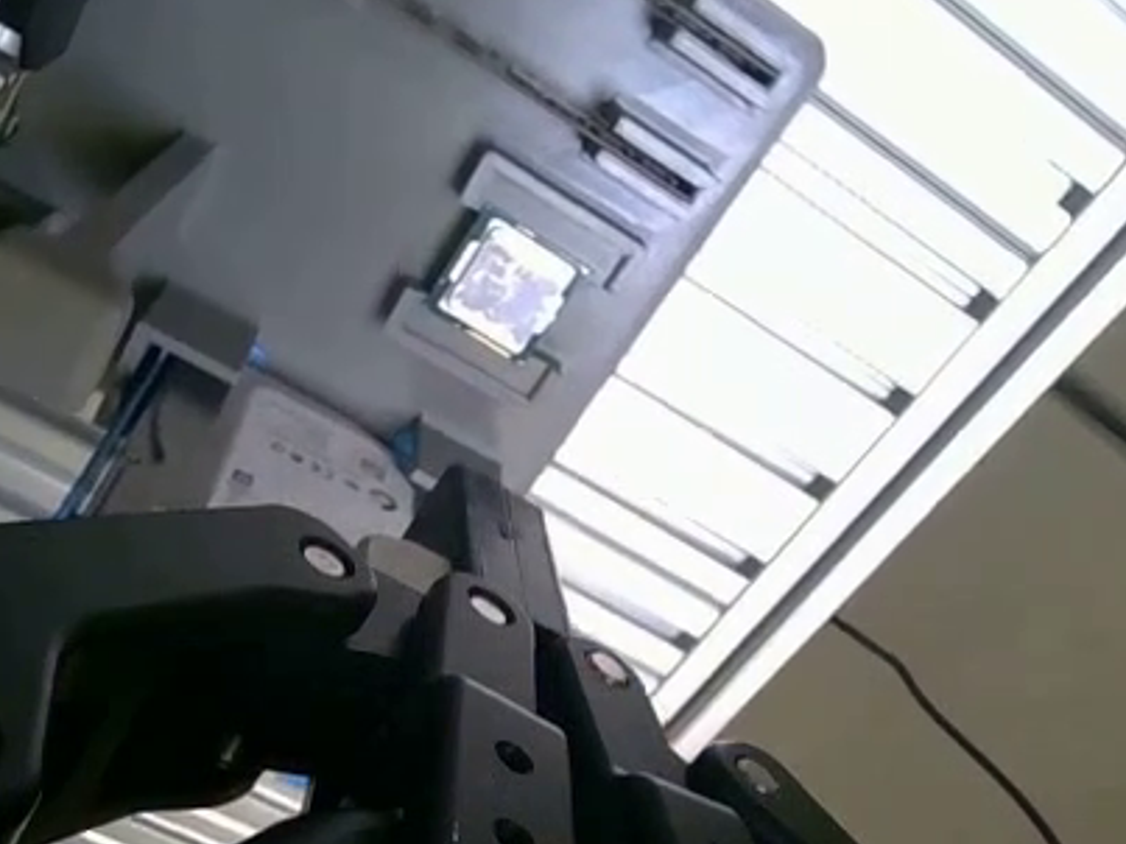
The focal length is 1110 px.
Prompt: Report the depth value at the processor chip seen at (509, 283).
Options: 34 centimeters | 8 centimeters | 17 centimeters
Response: 34 centimeters

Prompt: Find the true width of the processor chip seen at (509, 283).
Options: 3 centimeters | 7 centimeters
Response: 3 centimeters

